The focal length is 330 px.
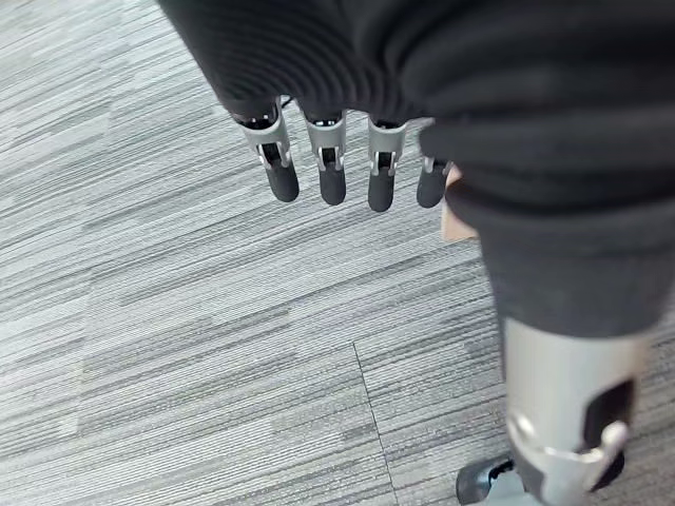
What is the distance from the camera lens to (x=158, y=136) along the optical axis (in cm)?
72.2

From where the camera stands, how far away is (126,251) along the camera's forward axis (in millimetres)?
607

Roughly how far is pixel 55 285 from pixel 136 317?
0.20 meters

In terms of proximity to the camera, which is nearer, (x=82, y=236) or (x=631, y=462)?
(x=631, y=462)

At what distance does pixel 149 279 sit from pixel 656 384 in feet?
2.42

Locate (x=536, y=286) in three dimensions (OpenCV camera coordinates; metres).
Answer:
(0.036, 0.002, 0.063)

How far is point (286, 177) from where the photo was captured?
149 millimetres

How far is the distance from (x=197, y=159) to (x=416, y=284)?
0.51 metres

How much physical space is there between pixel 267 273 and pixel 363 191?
0.22 metres

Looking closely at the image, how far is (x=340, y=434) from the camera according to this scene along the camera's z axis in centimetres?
42.1

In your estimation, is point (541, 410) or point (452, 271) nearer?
point (541, 410)

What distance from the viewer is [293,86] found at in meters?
0.08

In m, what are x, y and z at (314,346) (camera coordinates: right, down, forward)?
(-0.044, 0.105, 0.474)

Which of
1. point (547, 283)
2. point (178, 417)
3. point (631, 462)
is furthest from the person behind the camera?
point (178, 417)

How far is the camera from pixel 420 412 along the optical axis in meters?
0.41

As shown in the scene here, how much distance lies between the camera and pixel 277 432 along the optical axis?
0.44 m

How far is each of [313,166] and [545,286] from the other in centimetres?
59.5

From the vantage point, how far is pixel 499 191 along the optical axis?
0.06 metres

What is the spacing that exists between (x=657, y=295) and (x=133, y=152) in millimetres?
874

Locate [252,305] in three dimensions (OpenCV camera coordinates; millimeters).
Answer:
(-146, 50, 520)

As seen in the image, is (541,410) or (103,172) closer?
(541,410)

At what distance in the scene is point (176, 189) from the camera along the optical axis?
0.65 metres

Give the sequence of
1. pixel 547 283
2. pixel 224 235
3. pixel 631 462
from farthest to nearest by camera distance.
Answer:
pixel 224 235
pixel 631 462
pixel 547 283
